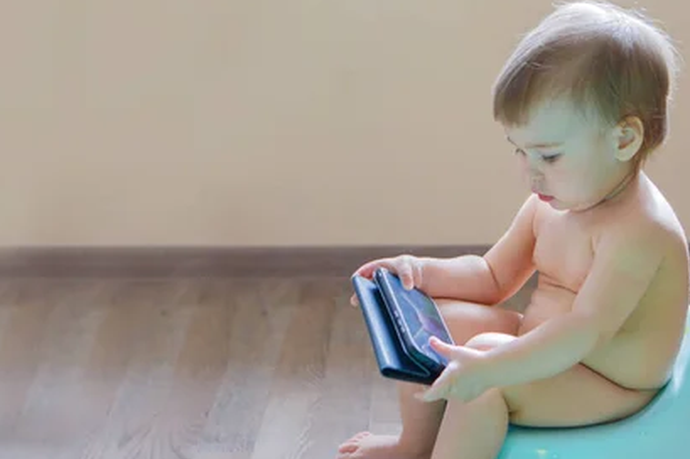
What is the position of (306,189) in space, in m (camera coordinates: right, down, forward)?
(-0.07, -0.07, 2.07)

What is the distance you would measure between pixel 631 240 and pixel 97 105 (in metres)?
1.13

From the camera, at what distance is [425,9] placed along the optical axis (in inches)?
77.9

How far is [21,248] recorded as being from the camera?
6.94 ft

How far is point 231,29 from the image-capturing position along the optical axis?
2005 mm

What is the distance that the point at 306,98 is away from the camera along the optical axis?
6.66 ft

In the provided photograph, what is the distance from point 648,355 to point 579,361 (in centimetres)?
8

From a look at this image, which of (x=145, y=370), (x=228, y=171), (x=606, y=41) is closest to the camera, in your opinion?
(x=606, y=41)

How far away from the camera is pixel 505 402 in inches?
48.3

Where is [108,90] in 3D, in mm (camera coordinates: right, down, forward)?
(-399, -235, 2042)

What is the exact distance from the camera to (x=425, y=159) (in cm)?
205

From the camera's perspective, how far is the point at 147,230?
2103 mm

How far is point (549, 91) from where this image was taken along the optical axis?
1.17 m

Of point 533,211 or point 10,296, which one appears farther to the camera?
point 10,296

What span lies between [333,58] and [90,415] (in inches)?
29.4

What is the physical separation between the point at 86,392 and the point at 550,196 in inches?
30.1

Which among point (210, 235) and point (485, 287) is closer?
point (485, 287)

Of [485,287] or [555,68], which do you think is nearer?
[555,68]

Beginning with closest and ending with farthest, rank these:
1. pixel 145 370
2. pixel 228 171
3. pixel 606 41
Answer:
1. pixel 606 41
2. pixel 145 370
3. pixel 228 171

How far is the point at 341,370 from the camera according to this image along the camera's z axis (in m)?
1.72

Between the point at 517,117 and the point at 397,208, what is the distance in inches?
34.9

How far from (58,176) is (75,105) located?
5.1 inches

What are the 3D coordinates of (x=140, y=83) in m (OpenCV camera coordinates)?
(-0.34, -0.25, 2.04)
